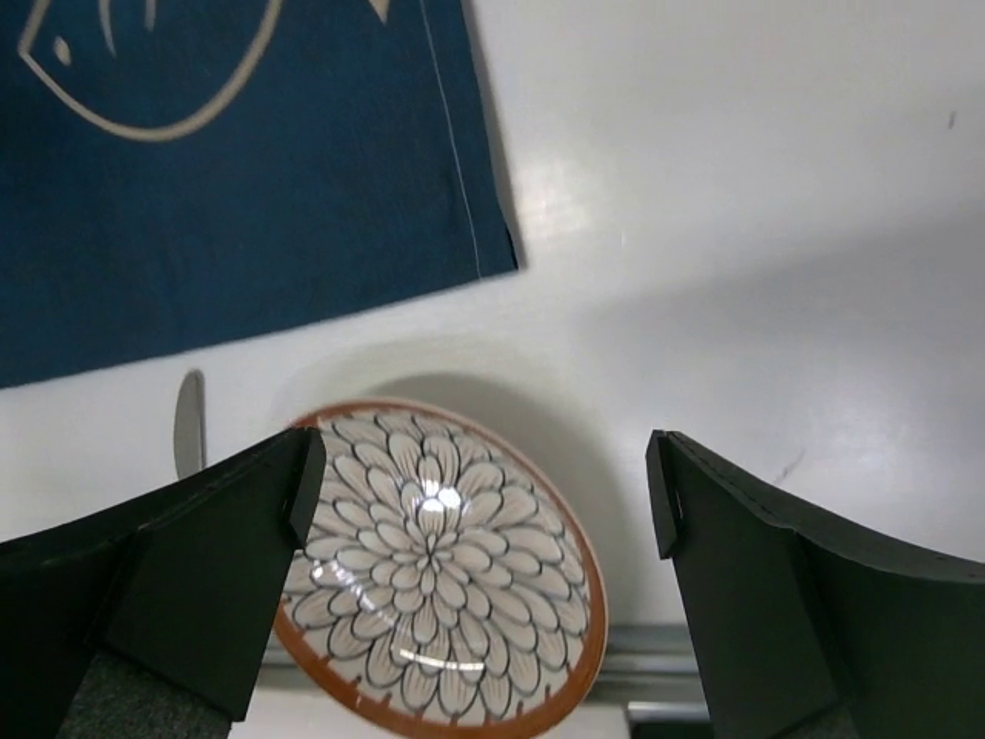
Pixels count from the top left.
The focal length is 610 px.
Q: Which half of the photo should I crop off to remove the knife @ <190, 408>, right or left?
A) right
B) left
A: B)
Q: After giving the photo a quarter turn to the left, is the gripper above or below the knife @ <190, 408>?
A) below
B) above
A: B)
